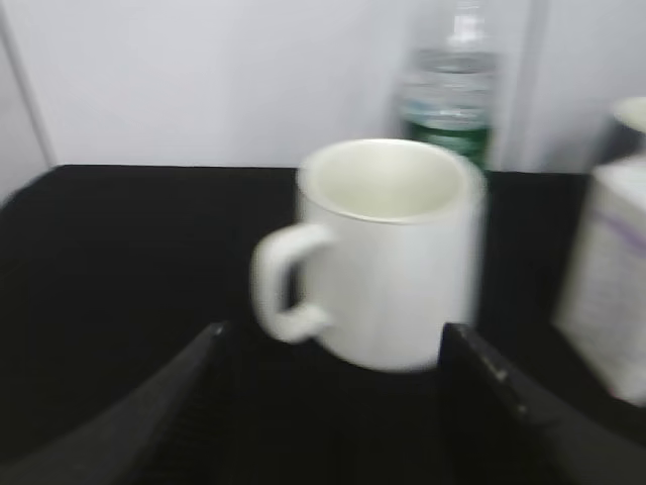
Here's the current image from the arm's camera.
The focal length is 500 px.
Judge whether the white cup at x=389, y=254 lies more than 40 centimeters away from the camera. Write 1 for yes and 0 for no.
0
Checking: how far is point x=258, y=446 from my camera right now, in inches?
8.4
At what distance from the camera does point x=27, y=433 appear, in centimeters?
22.1
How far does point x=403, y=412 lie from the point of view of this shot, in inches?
8.8
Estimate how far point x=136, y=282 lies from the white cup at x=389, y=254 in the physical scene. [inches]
6.8
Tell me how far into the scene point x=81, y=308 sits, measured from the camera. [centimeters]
28.5
